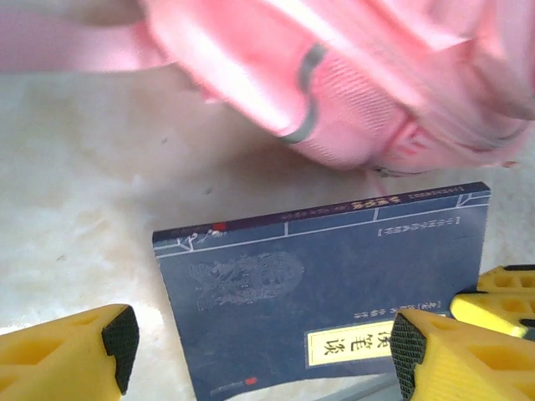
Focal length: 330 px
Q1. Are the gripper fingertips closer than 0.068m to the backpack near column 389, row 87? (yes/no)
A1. no

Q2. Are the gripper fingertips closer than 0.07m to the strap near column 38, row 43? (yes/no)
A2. no

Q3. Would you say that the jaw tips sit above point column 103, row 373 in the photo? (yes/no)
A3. yes

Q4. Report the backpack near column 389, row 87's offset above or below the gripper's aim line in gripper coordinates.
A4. up: 0.051m

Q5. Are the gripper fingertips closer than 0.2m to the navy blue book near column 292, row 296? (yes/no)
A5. yes

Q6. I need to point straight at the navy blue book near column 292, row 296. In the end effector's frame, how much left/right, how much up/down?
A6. right: 0.017m; down: 0.061m

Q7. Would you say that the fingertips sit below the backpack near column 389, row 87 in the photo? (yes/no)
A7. yes

